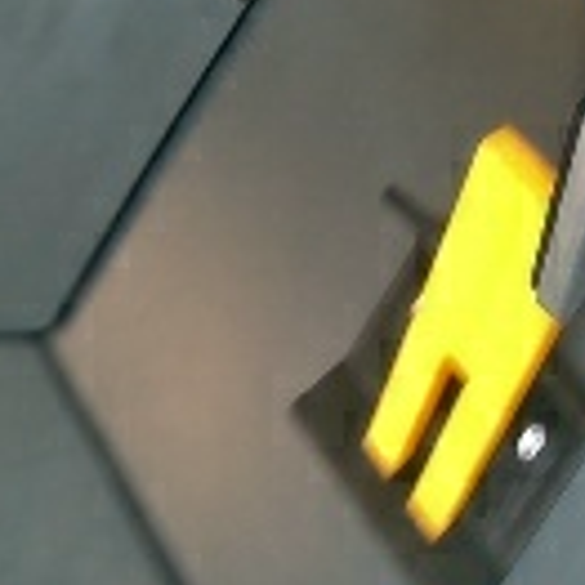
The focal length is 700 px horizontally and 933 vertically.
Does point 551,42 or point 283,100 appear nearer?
point 551,42

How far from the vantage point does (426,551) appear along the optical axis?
341 mm

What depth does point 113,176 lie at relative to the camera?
464 mm

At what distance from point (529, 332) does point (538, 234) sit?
32 mm

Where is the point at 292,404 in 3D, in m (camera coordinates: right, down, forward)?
(0.001, 0.043, 0.371)

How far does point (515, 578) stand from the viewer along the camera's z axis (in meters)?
0.35

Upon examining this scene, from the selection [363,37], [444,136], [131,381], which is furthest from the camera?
[131,381]

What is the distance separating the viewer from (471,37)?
14.84 inches

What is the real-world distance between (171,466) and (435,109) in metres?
0.23

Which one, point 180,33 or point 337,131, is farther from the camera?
point 180,33

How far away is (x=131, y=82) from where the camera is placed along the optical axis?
17.55 inches

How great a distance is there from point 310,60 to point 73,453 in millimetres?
240

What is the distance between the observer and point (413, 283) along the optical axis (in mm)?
375

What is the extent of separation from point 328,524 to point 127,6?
0.26 meters

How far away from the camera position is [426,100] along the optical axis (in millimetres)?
386

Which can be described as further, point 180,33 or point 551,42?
point 180,33

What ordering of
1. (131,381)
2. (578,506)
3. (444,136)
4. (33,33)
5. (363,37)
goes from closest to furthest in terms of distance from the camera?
1. (578,506)
2. (444,136)
3. (363,37)
4. (33,33)
5. (131,381)

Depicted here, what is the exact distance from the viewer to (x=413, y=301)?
0.37 m

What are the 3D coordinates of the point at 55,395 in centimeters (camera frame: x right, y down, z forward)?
(-15.5, 5.0, 48.4)

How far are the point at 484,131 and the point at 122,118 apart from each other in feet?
0.75

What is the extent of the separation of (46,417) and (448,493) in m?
0.28

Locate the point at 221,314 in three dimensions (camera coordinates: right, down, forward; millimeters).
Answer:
(-43, 10, 438)

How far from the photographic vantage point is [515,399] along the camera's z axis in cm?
29.2
